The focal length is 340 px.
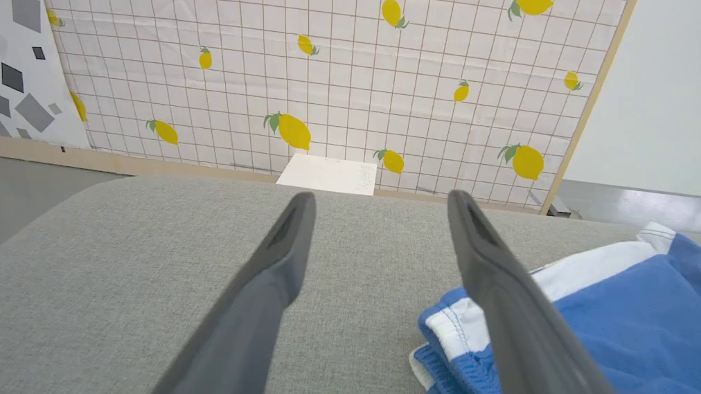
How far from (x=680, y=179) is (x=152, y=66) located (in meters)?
1.545

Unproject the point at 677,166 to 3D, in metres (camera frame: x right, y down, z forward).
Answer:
(1.010, -0.092, 0.964)

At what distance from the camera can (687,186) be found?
996mm

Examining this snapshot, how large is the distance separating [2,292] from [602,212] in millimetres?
1372

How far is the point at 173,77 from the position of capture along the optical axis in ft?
2.648

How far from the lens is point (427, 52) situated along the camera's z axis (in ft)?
2.339

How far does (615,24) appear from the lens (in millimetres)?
636

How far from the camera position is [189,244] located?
28.5cm

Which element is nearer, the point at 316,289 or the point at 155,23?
the point at 316,289

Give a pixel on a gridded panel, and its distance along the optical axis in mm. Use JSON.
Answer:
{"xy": [341, 45], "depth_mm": 725}

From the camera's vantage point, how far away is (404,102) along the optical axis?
2.559 ft

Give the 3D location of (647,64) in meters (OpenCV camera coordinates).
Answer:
(0.784, -0.351, 0.816)

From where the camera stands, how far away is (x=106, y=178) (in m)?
0.966

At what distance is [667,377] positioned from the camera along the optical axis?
189 millimetres

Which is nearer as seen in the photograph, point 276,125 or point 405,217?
point 405,217

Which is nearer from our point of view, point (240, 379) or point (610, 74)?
point (240, 379)

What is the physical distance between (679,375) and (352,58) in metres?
0.716

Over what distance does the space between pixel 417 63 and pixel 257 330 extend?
0.750 m
